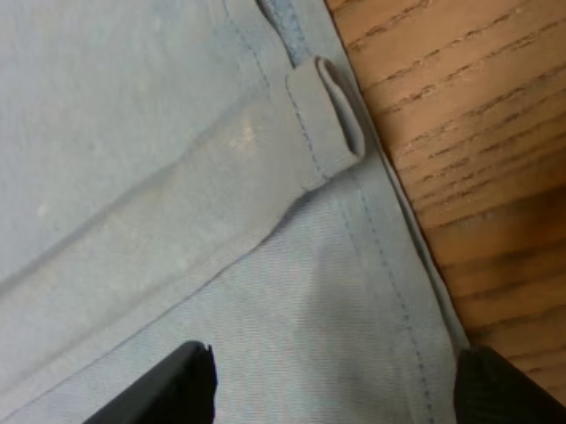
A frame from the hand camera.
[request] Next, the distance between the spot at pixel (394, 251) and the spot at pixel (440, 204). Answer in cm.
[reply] The distance is about 1.7 centimetres.
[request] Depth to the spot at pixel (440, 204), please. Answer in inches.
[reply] The camera is 5.1 inches from the spot at pixel (440, 204).
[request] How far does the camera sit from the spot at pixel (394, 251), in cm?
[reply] I'd estimate 13.6 centimetres.
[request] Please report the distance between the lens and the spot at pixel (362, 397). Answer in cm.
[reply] 14.7 centimetres, roughly.
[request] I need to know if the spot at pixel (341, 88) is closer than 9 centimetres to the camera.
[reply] No.
